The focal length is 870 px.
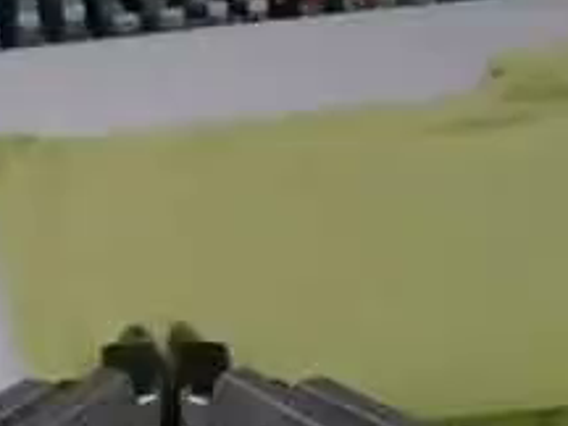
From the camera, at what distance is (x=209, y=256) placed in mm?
330

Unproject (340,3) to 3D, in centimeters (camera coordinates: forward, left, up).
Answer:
(142.2, -8.7, 33.8)

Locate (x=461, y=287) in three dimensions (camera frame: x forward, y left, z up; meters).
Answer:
(0.322, -0.059, -0.025)

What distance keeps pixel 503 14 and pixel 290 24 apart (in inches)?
5.73

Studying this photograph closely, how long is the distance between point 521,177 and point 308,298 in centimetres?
13.6

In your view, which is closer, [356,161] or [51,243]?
[51,243]

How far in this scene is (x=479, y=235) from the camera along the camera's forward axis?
0.355 m

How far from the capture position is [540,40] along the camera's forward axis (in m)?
0.562

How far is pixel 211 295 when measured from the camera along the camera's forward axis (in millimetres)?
309

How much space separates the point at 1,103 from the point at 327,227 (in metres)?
0.201

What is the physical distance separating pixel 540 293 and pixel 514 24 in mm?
310

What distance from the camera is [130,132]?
421 millimetres

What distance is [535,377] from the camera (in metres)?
0.282

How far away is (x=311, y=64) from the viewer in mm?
512

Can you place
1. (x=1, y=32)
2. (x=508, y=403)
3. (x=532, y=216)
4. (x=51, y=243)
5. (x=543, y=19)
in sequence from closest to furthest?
(x=508, y=403), (x=51, y=243), (x=532, y=216), (x=543, y=19), (x=1, y=32)

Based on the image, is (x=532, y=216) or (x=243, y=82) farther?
(x=243, y=82)

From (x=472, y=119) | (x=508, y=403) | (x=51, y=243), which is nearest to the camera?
(x=508, y=403)

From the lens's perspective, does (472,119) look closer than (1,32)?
Yes

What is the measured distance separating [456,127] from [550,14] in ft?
0.713

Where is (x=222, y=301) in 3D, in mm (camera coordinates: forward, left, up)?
(306, 22, -30)

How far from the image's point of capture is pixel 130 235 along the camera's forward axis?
339mm

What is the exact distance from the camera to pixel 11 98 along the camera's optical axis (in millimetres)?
453

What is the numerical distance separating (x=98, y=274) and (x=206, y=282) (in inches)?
1.55
